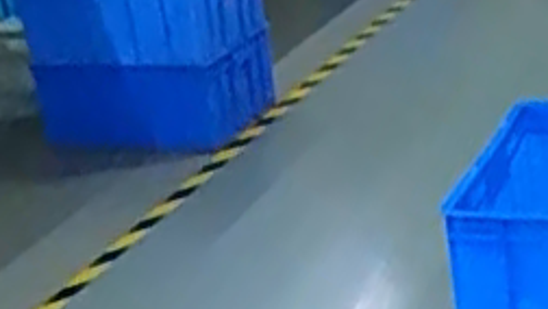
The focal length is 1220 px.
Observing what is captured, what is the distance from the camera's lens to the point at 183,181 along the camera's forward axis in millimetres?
2927

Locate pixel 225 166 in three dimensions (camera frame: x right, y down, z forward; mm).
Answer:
(-115, 29, 2923)

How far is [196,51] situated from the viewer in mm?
2824

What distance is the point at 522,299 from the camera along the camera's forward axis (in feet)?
4.950

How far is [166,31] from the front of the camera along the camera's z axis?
2812mm

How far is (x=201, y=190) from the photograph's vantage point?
2.900 metres

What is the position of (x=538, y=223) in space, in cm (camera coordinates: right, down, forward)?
(32.3, 8.4, 147.5)

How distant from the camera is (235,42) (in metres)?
2.859

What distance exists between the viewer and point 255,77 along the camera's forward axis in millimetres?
2974

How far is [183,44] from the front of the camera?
9.231 ft

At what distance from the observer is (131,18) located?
283.0 centimetres

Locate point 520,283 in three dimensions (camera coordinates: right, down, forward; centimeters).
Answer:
(30.6, 16.1, 149.6)
